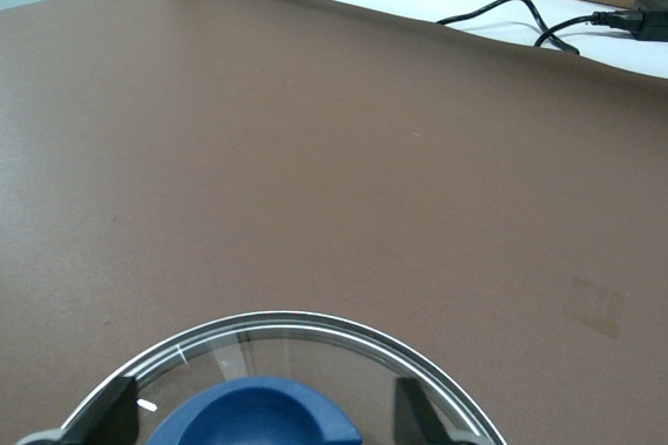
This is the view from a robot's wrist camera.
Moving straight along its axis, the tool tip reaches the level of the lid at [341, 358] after 30 millimeters.
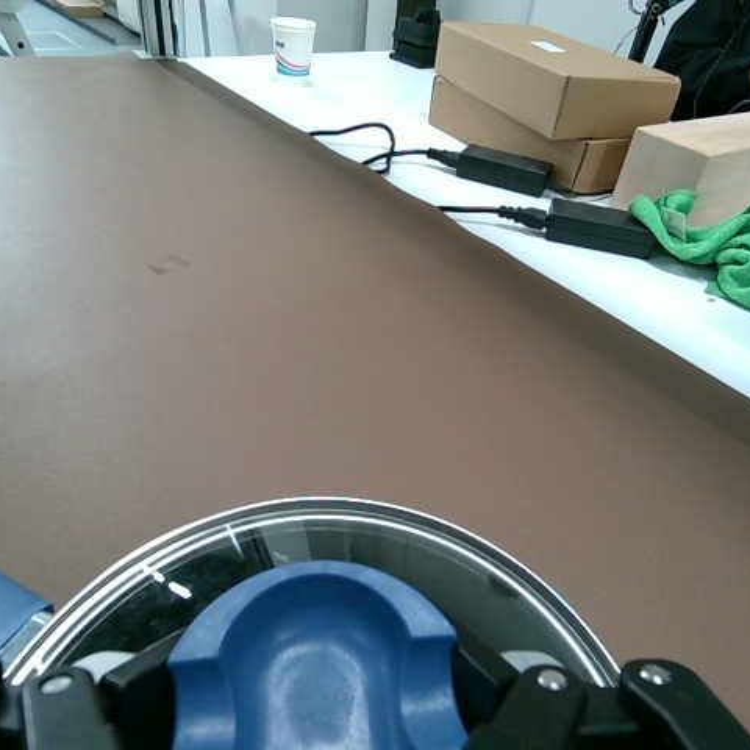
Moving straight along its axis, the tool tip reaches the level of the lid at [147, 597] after 13 millimeters.
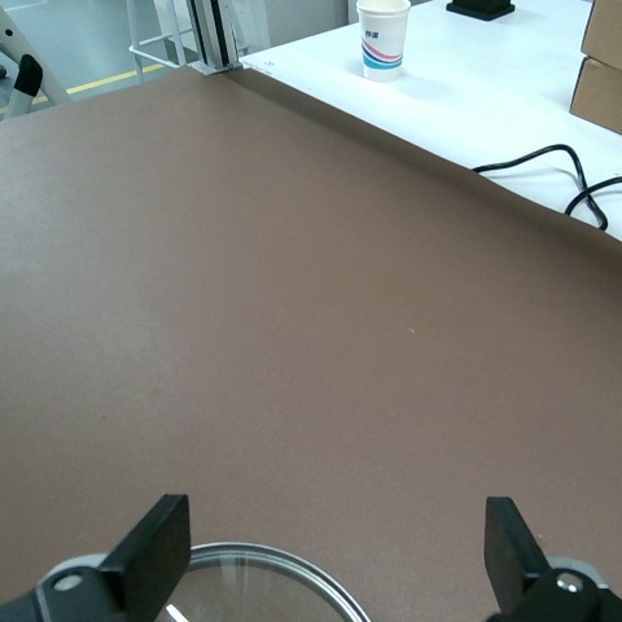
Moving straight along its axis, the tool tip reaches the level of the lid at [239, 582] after 78 millimeters.
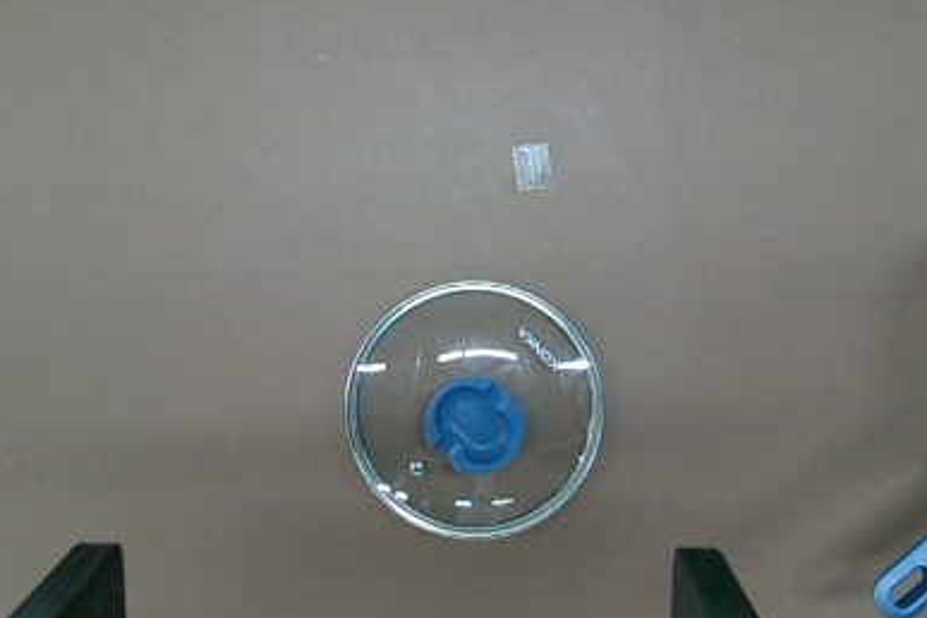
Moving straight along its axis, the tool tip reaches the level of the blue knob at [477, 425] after 408 millimeters.
